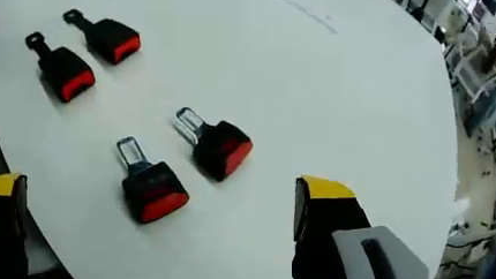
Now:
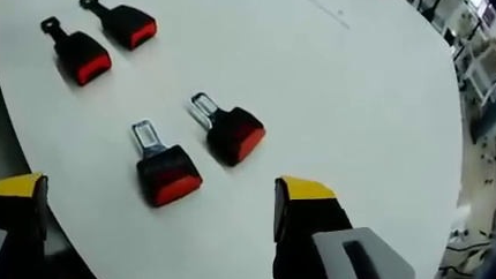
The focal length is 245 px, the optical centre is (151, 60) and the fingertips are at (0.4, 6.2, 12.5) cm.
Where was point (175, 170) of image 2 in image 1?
[161, 186]
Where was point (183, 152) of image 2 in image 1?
[169, 169]
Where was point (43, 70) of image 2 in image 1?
[28, 86]
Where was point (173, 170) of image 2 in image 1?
[159, 186]
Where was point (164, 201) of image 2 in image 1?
[150, 217]
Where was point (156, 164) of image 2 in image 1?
[141, 181]
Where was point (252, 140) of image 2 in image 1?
[239, 154]
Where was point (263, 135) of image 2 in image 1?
[250, 149]
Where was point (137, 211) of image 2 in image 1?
[124, 228]
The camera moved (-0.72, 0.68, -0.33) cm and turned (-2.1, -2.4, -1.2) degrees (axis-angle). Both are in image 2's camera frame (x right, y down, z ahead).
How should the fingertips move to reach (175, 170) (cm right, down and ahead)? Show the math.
Match in image 1: (161, 186)
Lens distortion: too large to triangulate
Depth: about 20.0 cm
Right of the camera: about 2.1 cm
Down from the camera: about 9.6 cm
From the fingertips = (right, down, depth) - fingertips = (2.1, 9.6, 20.0) - (0.4, 6.2, 12.5) = (1.7, 3.4, 7.5) cm
If I closed now, would that point be between the fingertips? no
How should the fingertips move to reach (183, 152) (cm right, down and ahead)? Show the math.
Match in image 1: (169, 169)
Lens distortion: small
Corrected for the turn = (169, 169) rotated by (2.1, 2.4, 1.2) degrees = (177, 159)
Parallax in y = 159 - 152 = 7 px, too small to triangulate
Depth: about 21.4 cm
Right of the camera: about 3.0 cm
Down from the camera: about 8.5 cm
From the fingertips = (right, down, depth) - fingertips = (3.0, 8.5, 21.4) - (0.4, 6.2, 12.5) = (2.6, 2.3, 8.9) cm
If I closed now, would that point be between the fingertips? no
